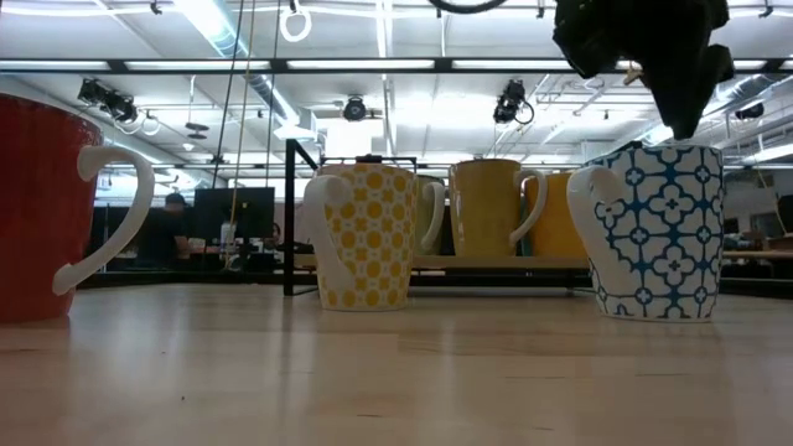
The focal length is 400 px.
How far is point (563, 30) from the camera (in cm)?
34.2
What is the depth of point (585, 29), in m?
0.342
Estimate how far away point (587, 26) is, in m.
0.340
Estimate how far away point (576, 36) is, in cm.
34.7
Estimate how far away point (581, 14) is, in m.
0.331
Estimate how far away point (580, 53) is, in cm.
35.8
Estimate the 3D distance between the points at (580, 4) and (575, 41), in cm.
2.9
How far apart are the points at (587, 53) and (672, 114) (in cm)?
10.4
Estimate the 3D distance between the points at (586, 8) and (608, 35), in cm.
3.4
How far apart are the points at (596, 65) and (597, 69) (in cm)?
0.6
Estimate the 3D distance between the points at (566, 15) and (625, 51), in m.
0.062
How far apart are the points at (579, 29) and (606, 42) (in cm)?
3.1
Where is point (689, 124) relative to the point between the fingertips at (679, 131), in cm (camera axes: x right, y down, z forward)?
1.3, -0.7, 0.8
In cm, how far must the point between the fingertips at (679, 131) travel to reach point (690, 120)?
1.9
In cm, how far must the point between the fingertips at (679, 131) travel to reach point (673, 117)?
1.9
